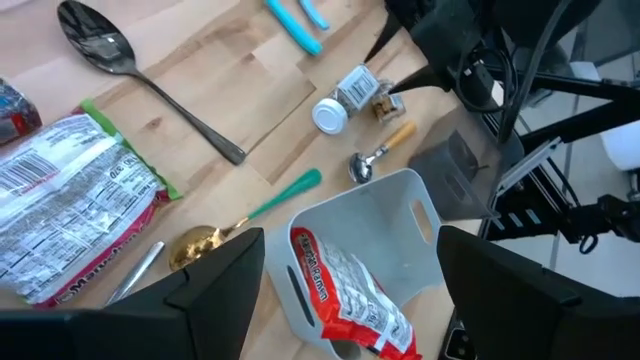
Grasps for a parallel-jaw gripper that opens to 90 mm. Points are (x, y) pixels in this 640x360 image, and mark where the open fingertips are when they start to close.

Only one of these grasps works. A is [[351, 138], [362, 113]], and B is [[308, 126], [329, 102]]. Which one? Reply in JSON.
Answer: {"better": "B", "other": "misses"}

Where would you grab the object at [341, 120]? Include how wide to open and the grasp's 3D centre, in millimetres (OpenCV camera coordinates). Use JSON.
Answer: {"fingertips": [[297, 99], [349, 143]], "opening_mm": 87, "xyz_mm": [2, -77, 413]}

